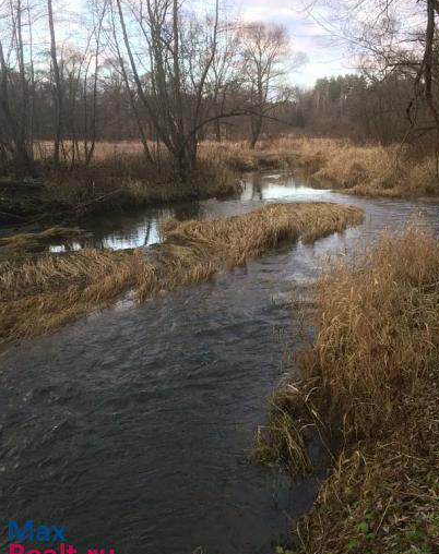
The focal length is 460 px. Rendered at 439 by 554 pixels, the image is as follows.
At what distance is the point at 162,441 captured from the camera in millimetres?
4284

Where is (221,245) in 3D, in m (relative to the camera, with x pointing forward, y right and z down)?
(10.44, 0.04, -0.70)

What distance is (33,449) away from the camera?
13.9 ft

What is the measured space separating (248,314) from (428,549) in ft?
15.6

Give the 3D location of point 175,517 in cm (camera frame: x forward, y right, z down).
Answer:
(345, -33, 177)

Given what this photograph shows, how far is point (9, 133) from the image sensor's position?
1784 centimetres

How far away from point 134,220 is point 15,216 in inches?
136

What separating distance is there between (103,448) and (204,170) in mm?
16919

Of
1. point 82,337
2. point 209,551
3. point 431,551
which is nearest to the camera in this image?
point 431,551

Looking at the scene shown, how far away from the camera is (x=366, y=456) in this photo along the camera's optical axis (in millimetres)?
3526

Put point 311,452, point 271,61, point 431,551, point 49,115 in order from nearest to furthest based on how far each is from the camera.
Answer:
1. point 431,551
2. point 311,452
3. point 49,115
4. point 271,61

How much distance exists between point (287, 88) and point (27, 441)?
4760 centimetres

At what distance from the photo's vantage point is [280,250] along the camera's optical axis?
34.5 ft

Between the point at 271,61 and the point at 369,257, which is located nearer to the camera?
the point at 369,257

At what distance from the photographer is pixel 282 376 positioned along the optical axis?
514cm

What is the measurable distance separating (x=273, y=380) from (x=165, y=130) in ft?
53.2

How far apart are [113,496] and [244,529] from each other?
1075 millimetres

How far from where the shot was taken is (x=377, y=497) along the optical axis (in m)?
2.88

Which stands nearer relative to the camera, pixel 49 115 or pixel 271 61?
pixel 49 115

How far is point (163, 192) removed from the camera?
1733 centimetres

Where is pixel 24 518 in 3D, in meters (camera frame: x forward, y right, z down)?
(3.50, -1.45, 1.80)

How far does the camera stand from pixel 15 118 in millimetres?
18621

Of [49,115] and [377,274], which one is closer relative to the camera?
[377,274]
